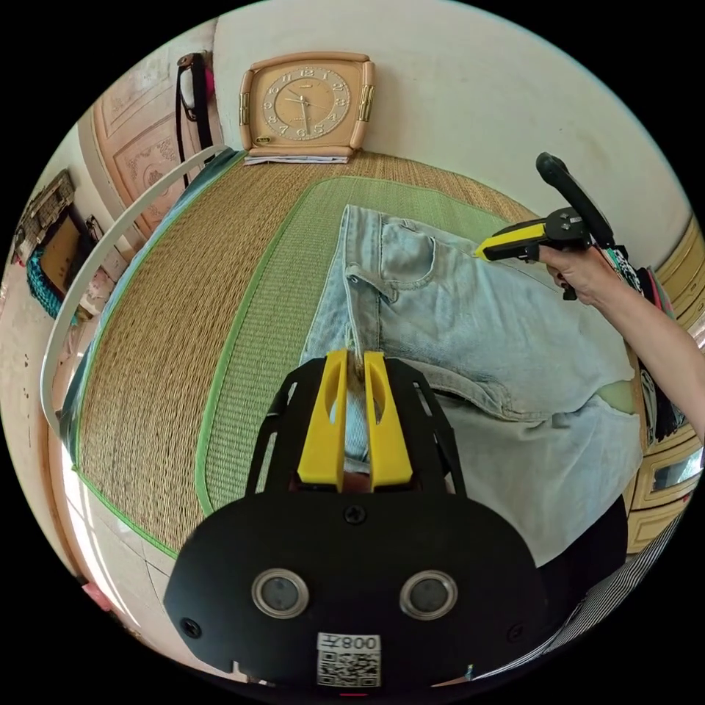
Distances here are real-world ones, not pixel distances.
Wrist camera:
How far do you reckon the point at (x=239, y=381) is from the point at (x=344, y=198)? A rough figure will do.
around 40 centimeters

Measure the straight-line distance from the point at (x=507, y=209) to the point at (x=266, y=218). A rough figure will do.
around 73 centimeters

Can you tell me which is farther away, the point at (x=507, y=209) or the point at (x=239, y=381)?
the point at (x=507, y=209)

Between the point at (x=412, y=186) and the point at (x=239, y=201), how far is it? A rough figure will do.
around 42 centimeters

Which of the two, the point at (x=439, y=185) or the point at (x=239, y=201), is further from the camera?
the point at (x=439, y=185)

Which one is less deep in the scene, the point at (x=412, y=186) or the point at (x=266, y=218)?
the point at (x=266, y=218)

